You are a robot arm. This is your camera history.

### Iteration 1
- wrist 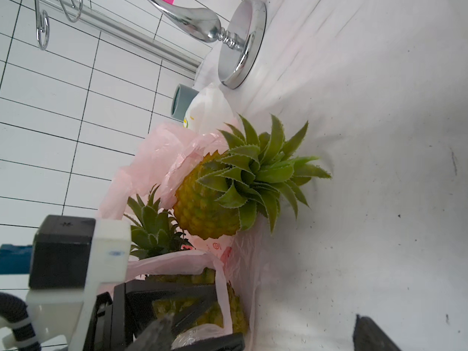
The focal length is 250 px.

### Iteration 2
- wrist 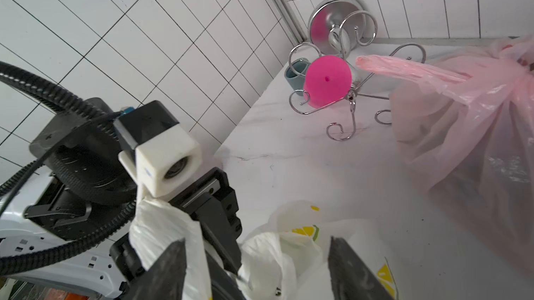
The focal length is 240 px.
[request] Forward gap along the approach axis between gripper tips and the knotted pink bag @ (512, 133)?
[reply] That'd be 11.6 cm.
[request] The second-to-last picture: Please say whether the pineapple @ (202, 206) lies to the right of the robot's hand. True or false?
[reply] false
